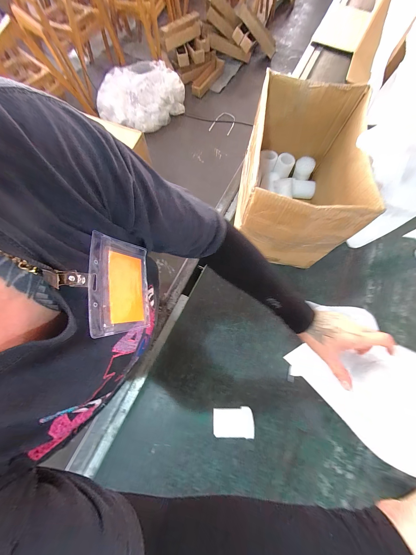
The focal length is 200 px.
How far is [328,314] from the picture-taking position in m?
0.366

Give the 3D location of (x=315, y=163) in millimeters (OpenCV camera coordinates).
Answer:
(414, -438, 782)

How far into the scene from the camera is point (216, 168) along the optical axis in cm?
192.1

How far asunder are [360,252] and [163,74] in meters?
2.562

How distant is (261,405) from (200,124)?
252.0 centimetres

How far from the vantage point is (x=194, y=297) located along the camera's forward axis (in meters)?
0.724

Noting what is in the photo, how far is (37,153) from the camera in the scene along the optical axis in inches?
5.76

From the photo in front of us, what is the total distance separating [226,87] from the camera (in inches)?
85.08

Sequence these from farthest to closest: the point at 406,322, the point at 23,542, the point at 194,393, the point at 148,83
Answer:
1. the point at 148,83
2. the point at 406,322
3. the point at 194,393
4. the point at 23,542

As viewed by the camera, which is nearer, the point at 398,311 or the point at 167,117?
the point at 398,311

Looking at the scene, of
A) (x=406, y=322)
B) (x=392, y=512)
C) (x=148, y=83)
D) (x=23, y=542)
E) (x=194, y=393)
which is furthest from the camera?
(x=148, y=83)

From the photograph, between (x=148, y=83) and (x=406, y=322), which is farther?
(x=148, y=83)

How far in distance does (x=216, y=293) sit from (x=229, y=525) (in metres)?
0.546

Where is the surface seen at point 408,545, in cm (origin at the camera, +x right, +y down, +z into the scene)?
(16.8, 22.4, 17.0)

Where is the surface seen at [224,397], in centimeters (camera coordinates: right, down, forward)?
(5.0, 37.3, 62.9)

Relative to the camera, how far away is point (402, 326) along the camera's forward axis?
0.715 meters

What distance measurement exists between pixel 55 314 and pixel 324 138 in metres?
0.937

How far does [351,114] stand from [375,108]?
8.73 inches

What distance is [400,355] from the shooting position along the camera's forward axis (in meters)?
0.489

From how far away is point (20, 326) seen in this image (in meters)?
0.170

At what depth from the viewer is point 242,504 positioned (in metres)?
0.233

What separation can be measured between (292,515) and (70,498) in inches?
8.77

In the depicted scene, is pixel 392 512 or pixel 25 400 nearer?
pixel 25 400
